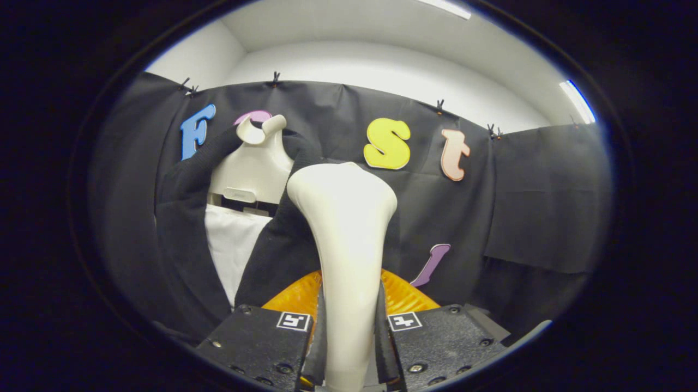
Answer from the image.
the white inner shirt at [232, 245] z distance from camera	17.3 cm
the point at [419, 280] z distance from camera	73.5 cm
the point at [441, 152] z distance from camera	67.4 cm
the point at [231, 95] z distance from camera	55.5 cm
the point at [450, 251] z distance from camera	74.6 cm
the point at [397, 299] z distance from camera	9.0 cm
